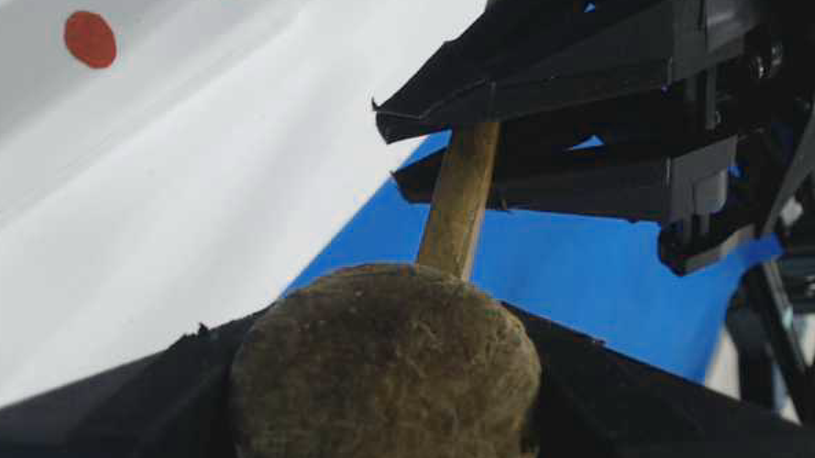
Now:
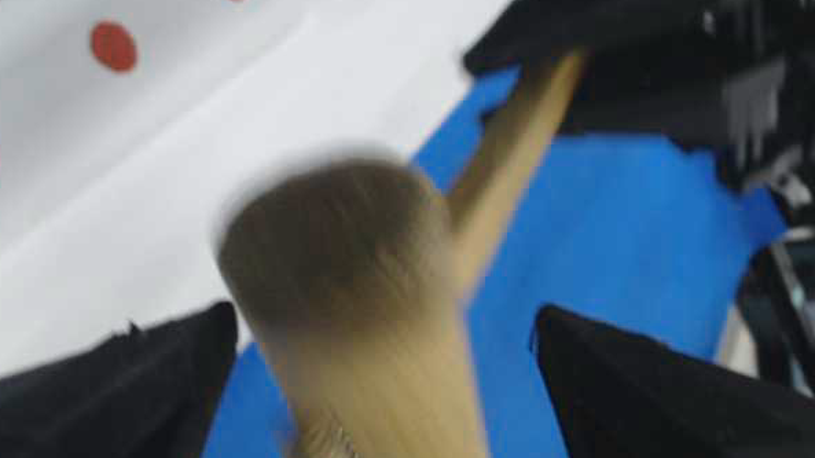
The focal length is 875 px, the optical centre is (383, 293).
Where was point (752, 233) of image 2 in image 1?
[745, 254]
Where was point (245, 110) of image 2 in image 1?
[229, 112]
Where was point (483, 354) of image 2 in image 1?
hidden
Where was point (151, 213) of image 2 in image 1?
[123, 218]
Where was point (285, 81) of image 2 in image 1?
[273, 83]
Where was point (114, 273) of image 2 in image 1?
[80, 280]
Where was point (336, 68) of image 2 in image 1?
[327, 70]
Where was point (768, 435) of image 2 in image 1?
on the gripper
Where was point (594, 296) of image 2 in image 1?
[582, 315]
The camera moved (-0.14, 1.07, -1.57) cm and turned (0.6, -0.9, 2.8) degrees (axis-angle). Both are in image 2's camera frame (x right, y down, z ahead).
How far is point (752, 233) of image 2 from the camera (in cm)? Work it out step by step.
Same point in image 1: (745, 254)
Lens distortion: small
Without the rotation = (745, 254) rotated by (-0.6, 0.9, -2.8) degrees = (759, 245)
Disparity in y = 245 - 233 = 12 px
Pixels from centre = 245 - 293 = -48 px
Depth = (focal length × move down - pixels from centre × move ahead) / disparity = (875 × 1.07 - (-48) × (-1.57)) / 12 = (936.25 - 75.36) / 12 = 860.89 / 12 = 71.7 cm
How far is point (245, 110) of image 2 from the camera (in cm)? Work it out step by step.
Same point in image 1: (229, 112)
Lens distortion: small
Without the rotation = (229, 112) rotated by (-0.6, 0.9, -2.8) degrees = (235, 129)
Disparity in y = 129 - 110 = 19 px
Pixels from centre = 129 - 293 = -164 px
Depth = (focal length × move down - pixels from centre × move ahead) / disparity = (875 × 1.07 - (-164) × (-1.57)) / 19 = (936.25 - 257.48) / 19 = 678.77 / 19 = 35.7 cm
